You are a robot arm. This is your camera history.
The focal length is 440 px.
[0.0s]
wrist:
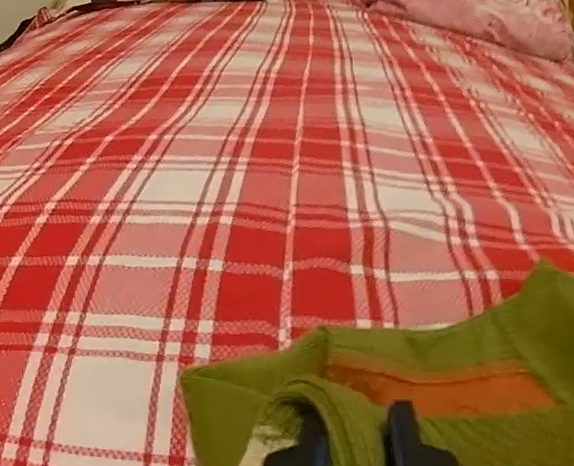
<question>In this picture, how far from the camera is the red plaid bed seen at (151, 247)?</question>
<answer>23.8 cm</answer>
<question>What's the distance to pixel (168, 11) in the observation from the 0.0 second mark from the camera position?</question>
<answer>88.0 cm</answer>
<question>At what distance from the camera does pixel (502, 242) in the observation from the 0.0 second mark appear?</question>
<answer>26.8 cm</answer>
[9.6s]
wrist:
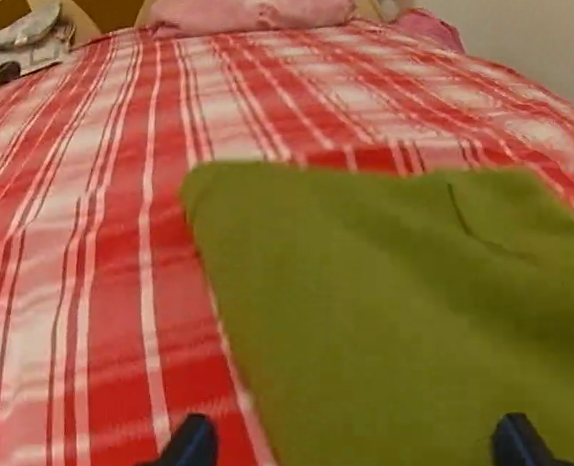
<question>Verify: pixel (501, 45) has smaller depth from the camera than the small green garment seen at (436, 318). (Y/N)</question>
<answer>N</answer>
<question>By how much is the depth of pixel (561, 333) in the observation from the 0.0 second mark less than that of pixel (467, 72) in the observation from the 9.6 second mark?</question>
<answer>50.9 cm</answer>
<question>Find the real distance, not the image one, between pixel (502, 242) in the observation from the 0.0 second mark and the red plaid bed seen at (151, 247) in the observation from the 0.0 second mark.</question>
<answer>22.2 cm</answer>
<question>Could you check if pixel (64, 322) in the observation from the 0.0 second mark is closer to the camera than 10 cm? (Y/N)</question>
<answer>N</answer>
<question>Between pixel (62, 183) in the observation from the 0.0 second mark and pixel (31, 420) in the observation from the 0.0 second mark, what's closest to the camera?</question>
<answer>pixel (31, 420) in the observation from the 0.0 second mark</answer>
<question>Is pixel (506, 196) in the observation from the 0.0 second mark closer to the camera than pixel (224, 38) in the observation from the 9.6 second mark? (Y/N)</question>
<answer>Y</answer>
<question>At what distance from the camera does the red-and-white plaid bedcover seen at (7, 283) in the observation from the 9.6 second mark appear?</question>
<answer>26.1 cm</answer>
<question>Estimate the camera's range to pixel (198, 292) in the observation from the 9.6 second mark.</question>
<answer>24.3 cm</answer>
